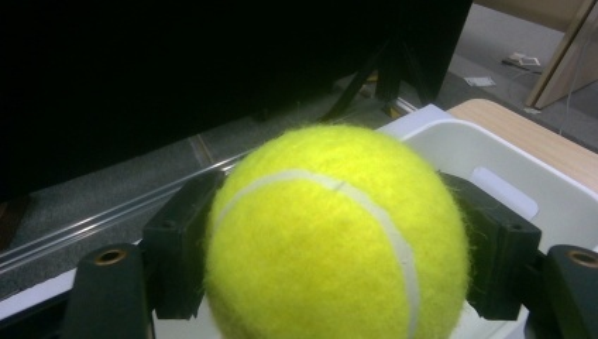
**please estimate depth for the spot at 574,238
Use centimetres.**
14.9 centimetres, roughly.

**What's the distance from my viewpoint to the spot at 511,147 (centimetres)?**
It's roughly 17.0 centimetres from the lens.

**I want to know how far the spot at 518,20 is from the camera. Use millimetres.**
2112 millimetres.

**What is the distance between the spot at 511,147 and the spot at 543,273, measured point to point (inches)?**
Somewhere around 5.2 inches.

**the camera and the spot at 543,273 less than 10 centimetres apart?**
yes

